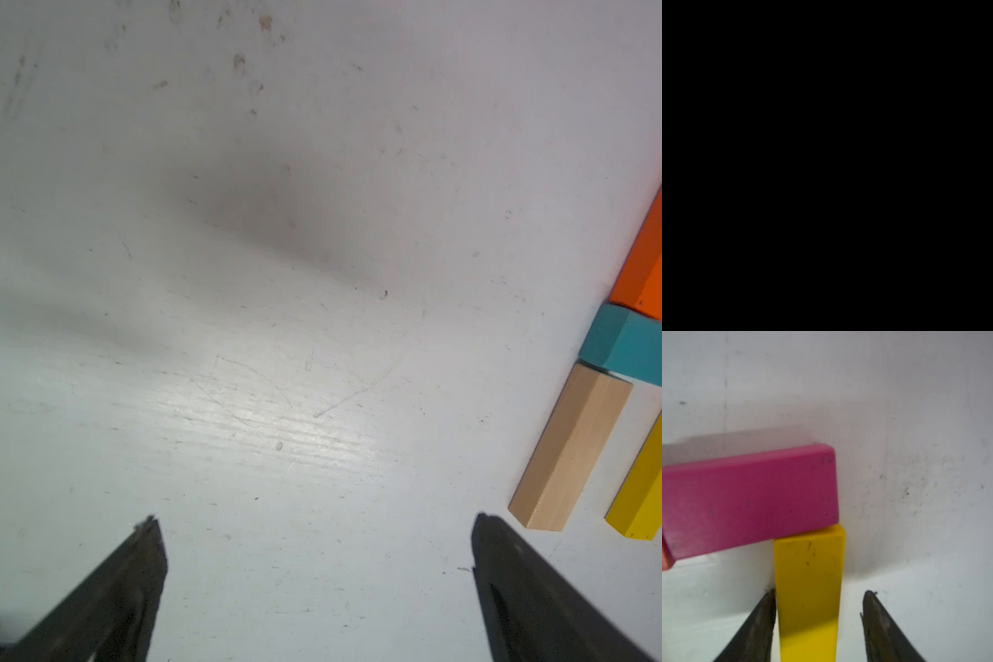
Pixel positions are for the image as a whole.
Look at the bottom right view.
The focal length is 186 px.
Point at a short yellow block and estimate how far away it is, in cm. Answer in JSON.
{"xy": [808, 574], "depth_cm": 7.4}
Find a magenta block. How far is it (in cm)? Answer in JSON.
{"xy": [743, 500], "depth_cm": 5.8}
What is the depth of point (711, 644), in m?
0.092
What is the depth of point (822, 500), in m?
0.065
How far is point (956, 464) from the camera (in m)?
0.093
